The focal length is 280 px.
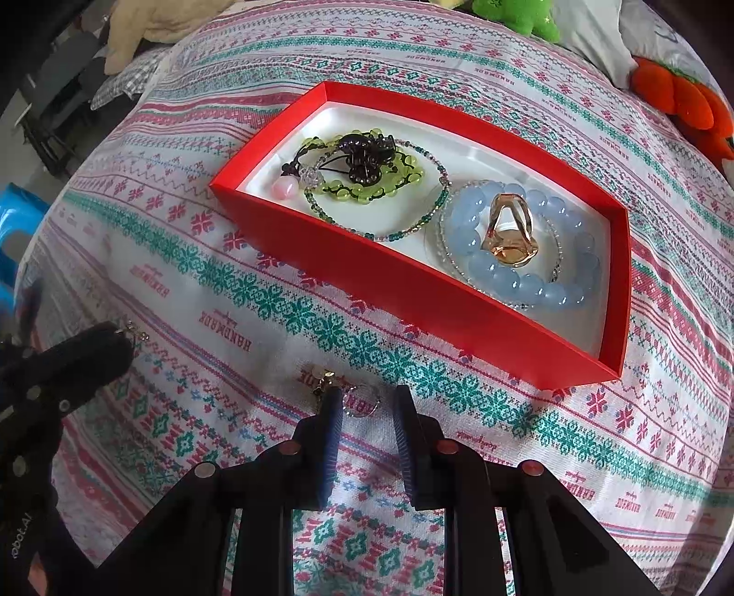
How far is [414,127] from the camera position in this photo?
11.7 centimetres

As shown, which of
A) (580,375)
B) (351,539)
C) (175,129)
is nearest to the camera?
(580,375)

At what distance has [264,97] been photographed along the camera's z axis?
0.170 m

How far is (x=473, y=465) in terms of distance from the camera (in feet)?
0.218

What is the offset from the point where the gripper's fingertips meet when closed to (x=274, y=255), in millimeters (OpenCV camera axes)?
(-50, -72, 11)

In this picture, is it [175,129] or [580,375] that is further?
[175,129]

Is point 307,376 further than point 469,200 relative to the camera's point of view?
Yes

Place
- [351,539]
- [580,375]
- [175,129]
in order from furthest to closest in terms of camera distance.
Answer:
[175,129] → [351,539] → [580,375]

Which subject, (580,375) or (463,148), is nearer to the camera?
(580,375)

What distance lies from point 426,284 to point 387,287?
0.022 metres

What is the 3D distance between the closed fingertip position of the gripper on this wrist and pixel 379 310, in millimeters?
43

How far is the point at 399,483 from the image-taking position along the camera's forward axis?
0.112 metres

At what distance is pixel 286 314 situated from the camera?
0.132 metres

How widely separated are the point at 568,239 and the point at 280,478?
143 millimetres

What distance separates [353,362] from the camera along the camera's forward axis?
127mm

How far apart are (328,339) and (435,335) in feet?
0.163

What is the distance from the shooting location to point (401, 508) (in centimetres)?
10.9

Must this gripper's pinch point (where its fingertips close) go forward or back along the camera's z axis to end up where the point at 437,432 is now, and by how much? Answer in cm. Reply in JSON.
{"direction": "back", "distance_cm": 4.5}

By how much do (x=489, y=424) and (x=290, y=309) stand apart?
0.109 m

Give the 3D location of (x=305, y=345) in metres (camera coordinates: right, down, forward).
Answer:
(-0.030, 0.011, 0.130)

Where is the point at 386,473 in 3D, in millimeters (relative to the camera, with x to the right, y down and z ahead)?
(8, 68, 115)

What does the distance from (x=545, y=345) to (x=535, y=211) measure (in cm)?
6.5

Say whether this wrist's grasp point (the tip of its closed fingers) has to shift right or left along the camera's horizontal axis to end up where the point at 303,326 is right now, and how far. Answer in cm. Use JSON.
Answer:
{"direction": "left", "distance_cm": 3.2}

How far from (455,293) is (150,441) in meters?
0.167

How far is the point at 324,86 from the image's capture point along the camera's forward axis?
115mm

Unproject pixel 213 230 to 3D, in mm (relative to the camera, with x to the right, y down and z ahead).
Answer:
(-94, -56, 146)

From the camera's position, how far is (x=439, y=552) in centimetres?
9.8
